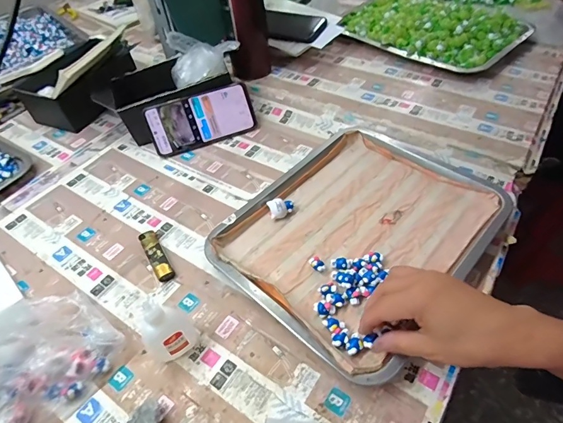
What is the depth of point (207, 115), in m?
0.604
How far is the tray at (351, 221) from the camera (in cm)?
47.3
